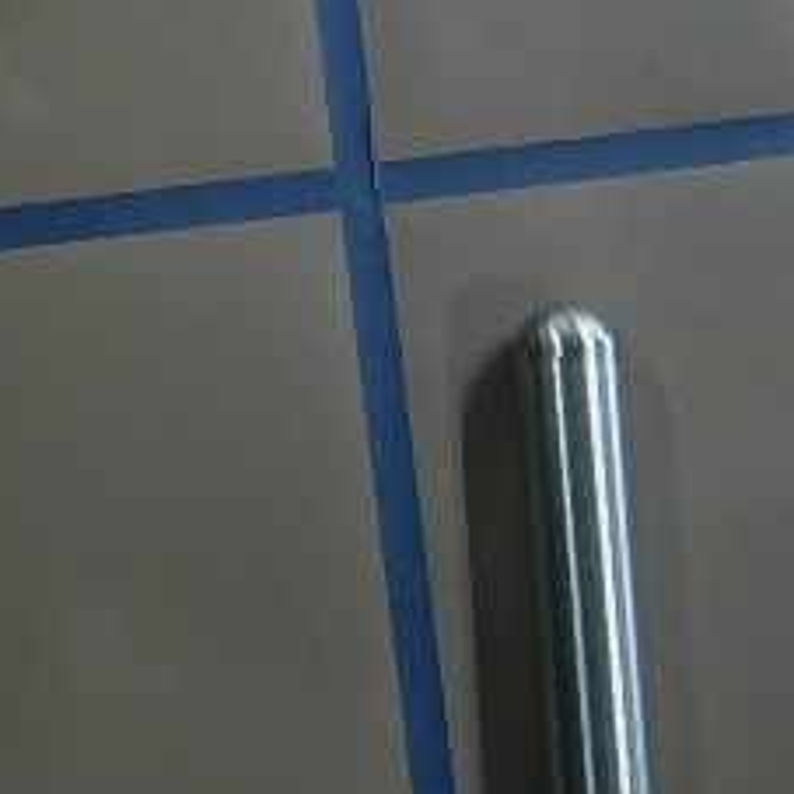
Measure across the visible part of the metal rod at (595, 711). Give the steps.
True size ≈ 1.9 cm
Edges: (558, 714), (645, 708)
Size in pixels = √((645 − 558)² + (714 − 708)²) = 87 px
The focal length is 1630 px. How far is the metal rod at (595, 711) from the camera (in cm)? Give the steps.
Distance from the camera = focal length × true size ÷ size in pixels = 1630 × 1.9 ÷ 87 = 35.6 cm
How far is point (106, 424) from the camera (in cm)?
36.9
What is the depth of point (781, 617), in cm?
36.9
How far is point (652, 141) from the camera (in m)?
0.373
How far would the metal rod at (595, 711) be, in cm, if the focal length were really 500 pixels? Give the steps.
Distance from the camera = focal length × true size ÷ size in pixels = 500 × 1.9 ÷ 87 = 10.9 cm
